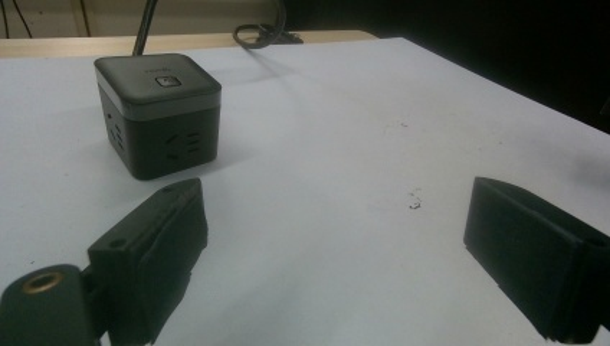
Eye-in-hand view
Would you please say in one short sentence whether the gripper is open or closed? The gripper is open.
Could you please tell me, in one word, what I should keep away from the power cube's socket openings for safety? Water
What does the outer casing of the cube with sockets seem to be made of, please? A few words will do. Hard plastic
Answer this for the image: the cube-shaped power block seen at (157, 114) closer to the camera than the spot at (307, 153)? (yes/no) yes
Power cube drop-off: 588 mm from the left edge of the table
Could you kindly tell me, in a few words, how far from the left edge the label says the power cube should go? 588 mm
